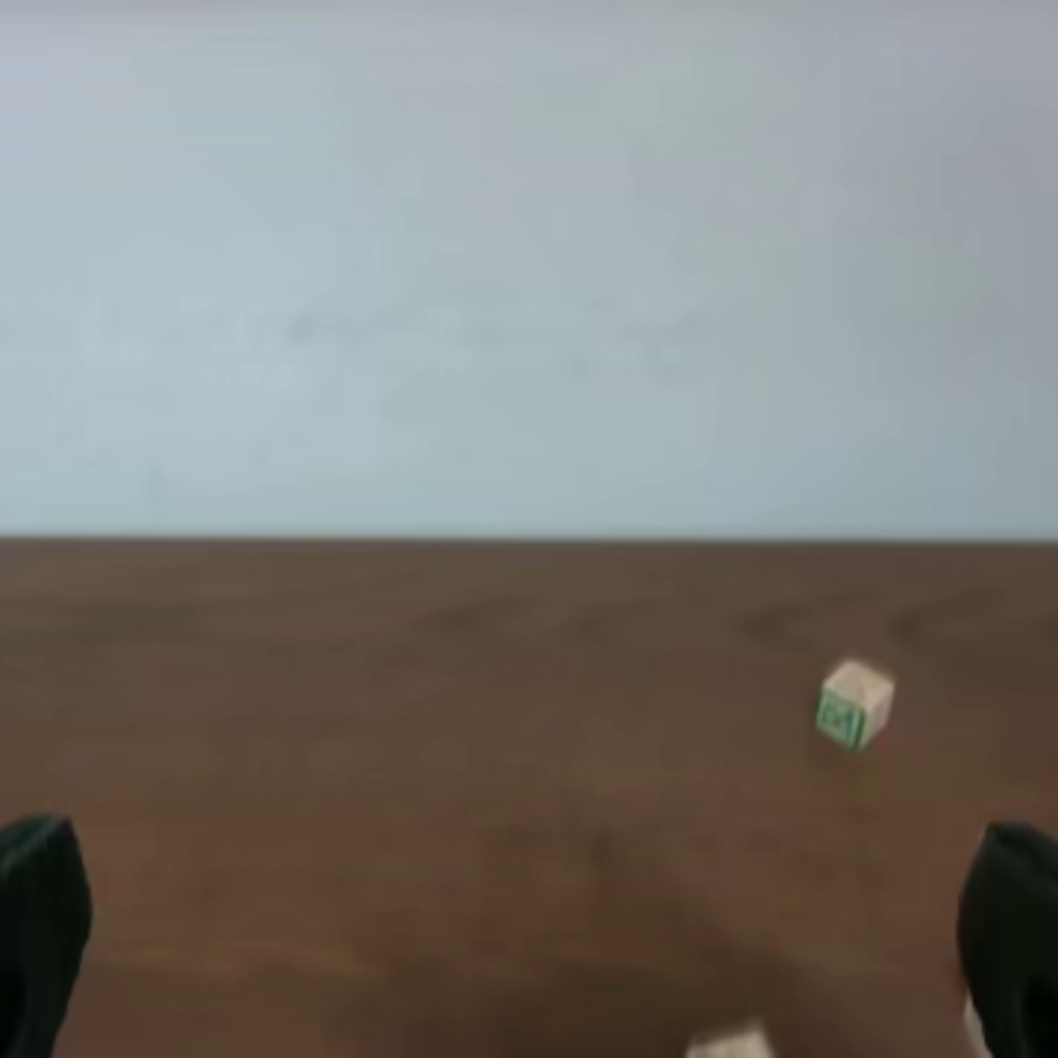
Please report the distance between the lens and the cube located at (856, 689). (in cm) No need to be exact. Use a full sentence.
The camera sees the cube located at (856, 689) at a depth of 52 cm.

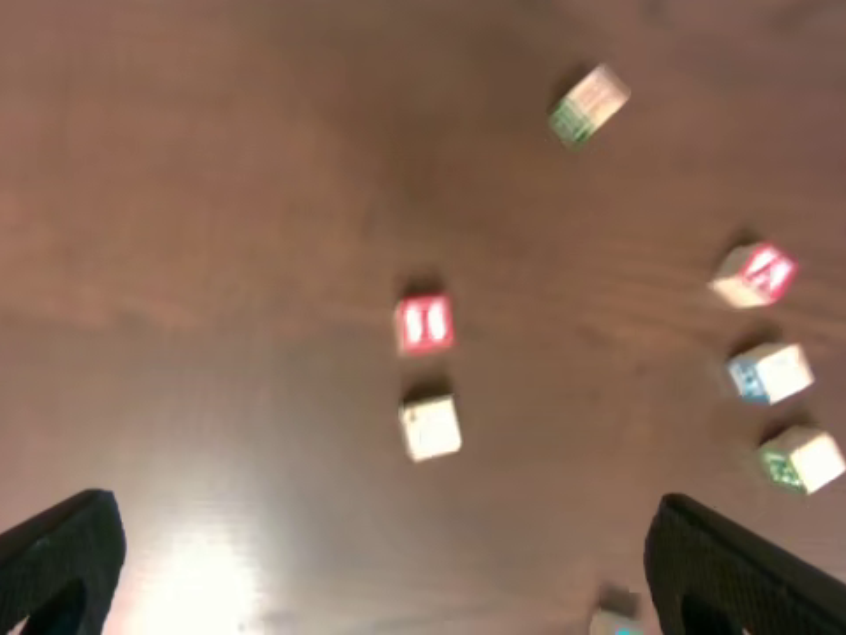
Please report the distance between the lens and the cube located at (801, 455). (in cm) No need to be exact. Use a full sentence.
The camera sees the cube located at (801, 455) at a depth of 37 cm.

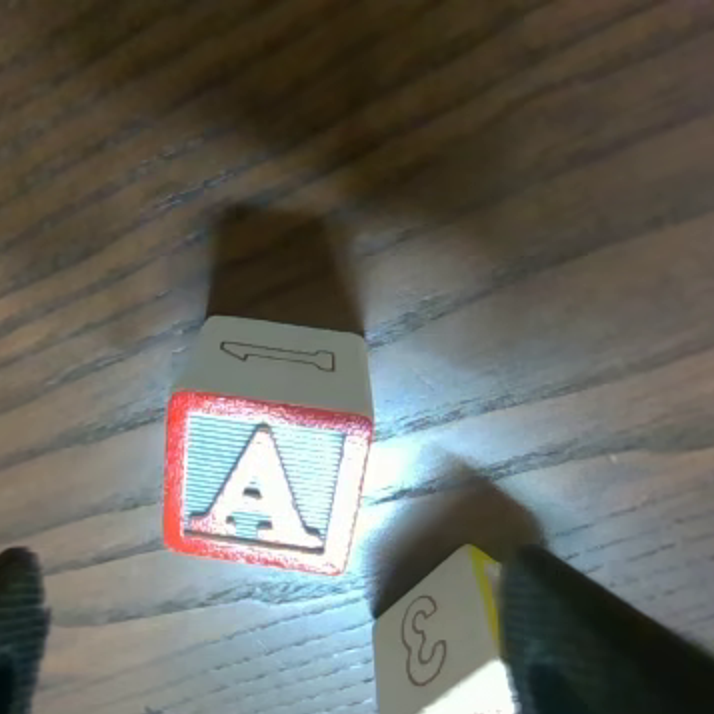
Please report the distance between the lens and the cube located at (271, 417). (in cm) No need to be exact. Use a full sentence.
The camera sees the cube located at (271, 417) at a depth of 9 cm.

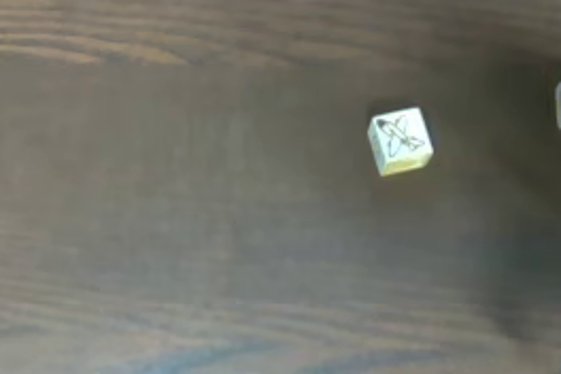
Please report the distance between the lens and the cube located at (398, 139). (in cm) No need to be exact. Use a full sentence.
The camera sees the cube located at (398, 139) at a depth of 42 cm.

